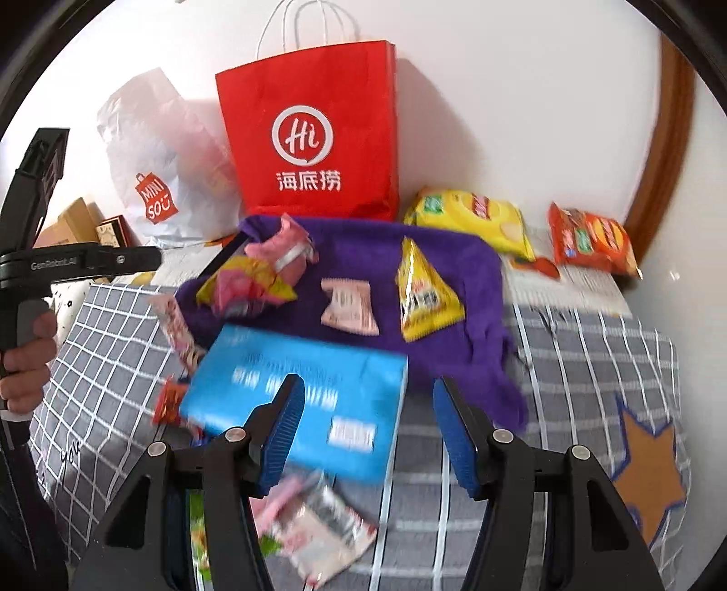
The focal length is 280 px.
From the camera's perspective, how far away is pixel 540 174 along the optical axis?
14.19 inches

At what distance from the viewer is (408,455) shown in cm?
19.2

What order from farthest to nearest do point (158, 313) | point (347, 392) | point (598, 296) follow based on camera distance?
1. point (598, 296)
2. point (158, 313)
3. point (347, 392)

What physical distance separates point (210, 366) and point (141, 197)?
1.310 feet

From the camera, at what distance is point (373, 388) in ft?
0.561

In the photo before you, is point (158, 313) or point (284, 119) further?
point (284, 119)

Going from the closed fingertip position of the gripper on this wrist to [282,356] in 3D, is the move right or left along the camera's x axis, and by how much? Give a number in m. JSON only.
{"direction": "left", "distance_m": 0.062}

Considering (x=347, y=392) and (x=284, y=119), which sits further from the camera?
(x=284, y=119)

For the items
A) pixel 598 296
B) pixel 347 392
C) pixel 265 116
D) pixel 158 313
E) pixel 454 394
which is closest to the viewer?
pixel 454 394

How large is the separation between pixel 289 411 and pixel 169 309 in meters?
0.226

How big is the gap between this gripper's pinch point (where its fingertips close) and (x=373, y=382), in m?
0.046

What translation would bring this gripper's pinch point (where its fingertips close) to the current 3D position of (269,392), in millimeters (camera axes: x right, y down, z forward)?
(-66, 18, 40)

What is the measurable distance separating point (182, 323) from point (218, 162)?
0.922ft

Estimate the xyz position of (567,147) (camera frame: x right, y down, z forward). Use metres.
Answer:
(0.319, -0.260, 0.309)

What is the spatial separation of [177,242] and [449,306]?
1.531ft

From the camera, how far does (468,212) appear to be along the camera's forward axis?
1.189ft

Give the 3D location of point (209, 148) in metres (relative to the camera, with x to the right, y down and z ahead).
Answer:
(-0.253, -0.253, 0.334)

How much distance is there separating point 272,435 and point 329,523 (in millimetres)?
135

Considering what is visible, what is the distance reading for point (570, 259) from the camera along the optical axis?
34.3cm

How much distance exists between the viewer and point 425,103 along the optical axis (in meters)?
0.323

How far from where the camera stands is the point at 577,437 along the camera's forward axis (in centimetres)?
17.9

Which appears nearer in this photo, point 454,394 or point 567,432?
point 454,394

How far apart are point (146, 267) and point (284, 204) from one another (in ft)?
0.854

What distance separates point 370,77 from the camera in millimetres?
225

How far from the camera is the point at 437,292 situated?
0.842ft

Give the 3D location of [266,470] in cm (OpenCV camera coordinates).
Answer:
(-2.9, 4.5, 6.6)

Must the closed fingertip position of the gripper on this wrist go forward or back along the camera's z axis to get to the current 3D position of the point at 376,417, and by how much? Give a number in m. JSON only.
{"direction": "forward", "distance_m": 0.029}
